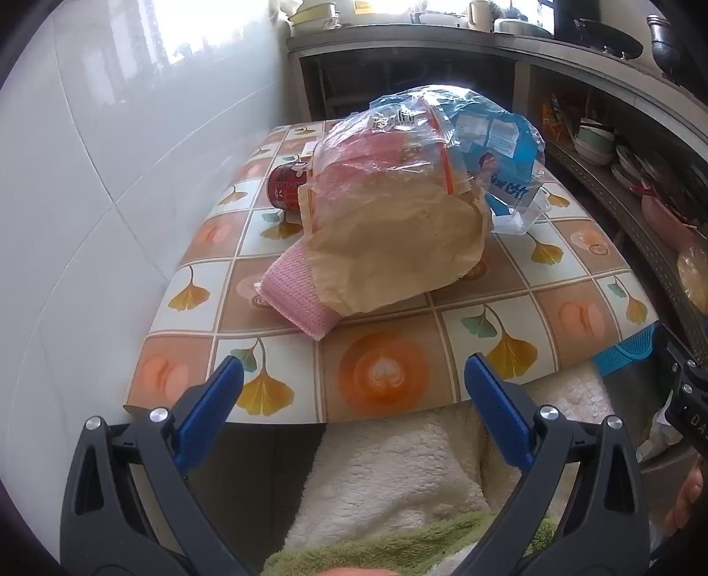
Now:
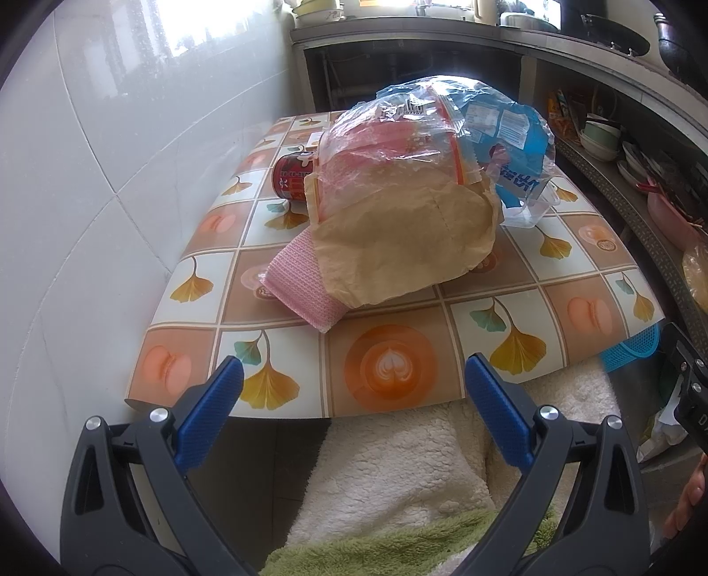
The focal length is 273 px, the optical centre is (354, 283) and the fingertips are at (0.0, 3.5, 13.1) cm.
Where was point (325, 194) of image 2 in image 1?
[318, 204]
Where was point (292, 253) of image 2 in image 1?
[287, 263]
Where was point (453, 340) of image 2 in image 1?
[445, 347]
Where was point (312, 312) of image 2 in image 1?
[306, 321]
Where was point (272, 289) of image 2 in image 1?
[268, 298]
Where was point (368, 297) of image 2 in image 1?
[360, 305]
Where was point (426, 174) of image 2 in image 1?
[417, 184]
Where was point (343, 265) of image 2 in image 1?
[335, 274]
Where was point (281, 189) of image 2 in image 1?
[276, 199]
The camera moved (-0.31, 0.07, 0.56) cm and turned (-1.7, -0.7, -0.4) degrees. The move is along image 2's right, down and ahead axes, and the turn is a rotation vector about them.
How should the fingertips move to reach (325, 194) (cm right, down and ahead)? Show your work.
Same point in image 1: (318, 204)
Lens distortion: small
Without the rotation = (318, 204) rotated by (1.7, 0.7, 0.4) degrees = (322, 195)
Disparity in x = 322 − 325 = -3 px, too small to triangulate
Depth by eye ≈ 23.3 cm
Right of the camera ≈ -2.6 cm
Down from the camera ≈ -7.9 cm
From the fingertips = (right, down, depth) − fingertips = (-2.6, -7.9, 23.3) − (0.0, 3.5, 13.1) = (-2.6, -11.4, 10.2) cm
Between the fingers? no
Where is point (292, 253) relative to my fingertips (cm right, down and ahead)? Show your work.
Same point in image 1: (287, 263)
Lens distortion: small
Without the rotation = (287, 263) rotated by (1.7, 0.7, 0.4) degrees = (291, 254)
Disparity in x = 291 − 292 = -1 px, too small to triangulate
Depth by eye ≈ 23.2 cm
Right of the camera = (x − centre x) × depth ÷ focal length = (292 − 354) × 23.2 ÷ 273 = -5.3 cm
Down from the camera = (y − centre y) × depth ÷ focal length = (253 − 283) × 23.2 ÷ 273 = -2.5 cm
From the fingertips = (right, down, depth) − fingertips = (-5.3, -2.5, 23.2) − (0.0, 3.5, 13.1) = (-5.3, -6.0, 10.1) cm
Between the fingers? no
